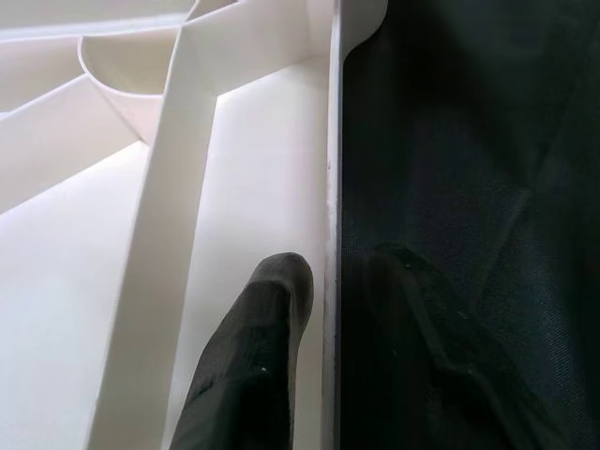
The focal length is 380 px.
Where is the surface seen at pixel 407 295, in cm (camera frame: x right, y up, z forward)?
(2.0, -1.3, 7.3)

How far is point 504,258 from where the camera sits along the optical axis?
0.325 feet

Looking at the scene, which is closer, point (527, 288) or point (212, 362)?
point (212, 362)

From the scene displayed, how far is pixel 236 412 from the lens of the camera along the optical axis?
52mm

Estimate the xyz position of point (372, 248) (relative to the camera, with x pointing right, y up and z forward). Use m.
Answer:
(0.021, -0.007, 0.119)

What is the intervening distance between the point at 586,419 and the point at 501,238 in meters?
0.04

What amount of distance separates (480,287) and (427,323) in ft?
0.16

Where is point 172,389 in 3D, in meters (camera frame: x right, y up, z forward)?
(-0.038, -0.047, 0.109)

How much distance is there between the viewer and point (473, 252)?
0.331 ft

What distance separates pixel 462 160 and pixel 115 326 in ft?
0.35

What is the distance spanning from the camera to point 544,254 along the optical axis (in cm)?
10.0

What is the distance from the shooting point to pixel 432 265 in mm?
92

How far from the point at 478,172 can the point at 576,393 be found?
0.06m

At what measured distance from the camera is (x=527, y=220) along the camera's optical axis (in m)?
0.10

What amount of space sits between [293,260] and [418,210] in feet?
0.12

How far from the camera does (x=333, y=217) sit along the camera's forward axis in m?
0.09

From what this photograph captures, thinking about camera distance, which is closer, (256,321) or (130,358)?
(256,321)

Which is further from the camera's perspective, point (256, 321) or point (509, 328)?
point (509, 328)

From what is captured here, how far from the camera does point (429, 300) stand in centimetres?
6.8

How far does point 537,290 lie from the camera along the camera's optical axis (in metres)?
0.10

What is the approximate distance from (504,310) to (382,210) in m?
0.04
